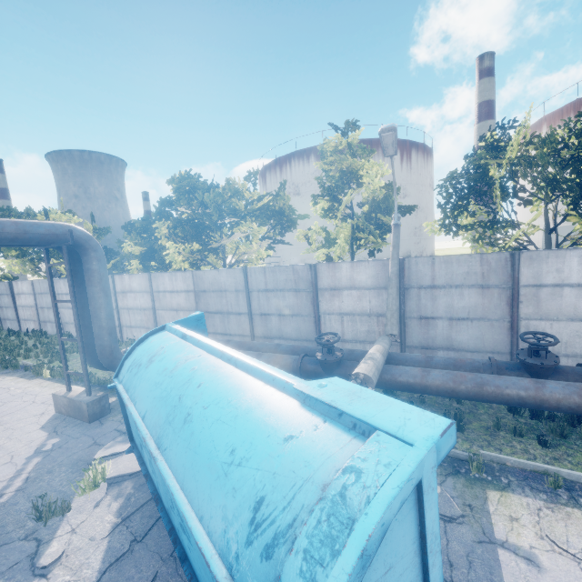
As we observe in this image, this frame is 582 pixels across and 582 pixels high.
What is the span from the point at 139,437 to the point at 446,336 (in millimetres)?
8321

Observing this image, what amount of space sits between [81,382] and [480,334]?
13.6m

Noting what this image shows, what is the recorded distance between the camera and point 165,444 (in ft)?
10.6

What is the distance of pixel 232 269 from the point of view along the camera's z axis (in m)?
11.8

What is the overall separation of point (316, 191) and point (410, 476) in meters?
77.4

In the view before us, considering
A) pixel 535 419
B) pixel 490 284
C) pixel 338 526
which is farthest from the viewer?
pixel 490 284

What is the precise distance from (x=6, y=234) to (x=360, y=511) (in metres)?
8.67

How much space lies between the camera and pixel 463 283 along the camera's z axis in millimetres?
8438

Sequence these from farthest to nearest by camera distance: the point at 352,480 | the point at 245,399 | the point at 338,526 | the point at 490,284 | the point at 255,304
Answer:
the point at 255,304 → the point at 490,284 → the point at 245,399 → the point at 352,480 → the point at 338,526

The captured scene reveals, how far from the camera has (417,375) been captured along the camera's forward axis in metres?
6.52

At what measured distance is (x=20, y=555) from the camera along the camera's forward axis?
14.0ft

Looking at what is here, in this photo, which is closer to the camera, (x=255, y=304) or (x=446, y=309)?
(x=446, y=309)

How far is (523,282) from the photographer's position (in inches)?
307

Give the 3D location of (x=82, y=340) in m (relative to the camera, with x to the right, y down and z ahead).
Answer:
(-5.69, 1.35, 7.93)

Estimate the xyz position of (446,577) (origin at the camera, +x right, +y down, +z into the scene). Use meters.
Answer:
(1.91, 3.53, 3.58)

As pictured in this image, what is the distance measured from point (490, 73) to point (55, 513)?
77420mm

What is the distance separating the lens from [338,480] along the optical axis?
1.76m

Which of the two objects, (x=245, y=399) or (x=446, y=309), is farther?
(x=446, y=309)

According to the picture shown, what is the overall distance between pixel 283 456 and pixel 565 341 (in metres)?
9.01

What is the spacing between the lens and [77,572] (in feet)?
13.0

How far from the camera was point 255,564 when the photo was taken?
182cm

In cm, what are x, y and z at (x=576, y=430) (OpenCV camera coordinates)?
(600, 293, 610)

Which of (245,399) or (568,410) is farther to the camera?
(568,410)
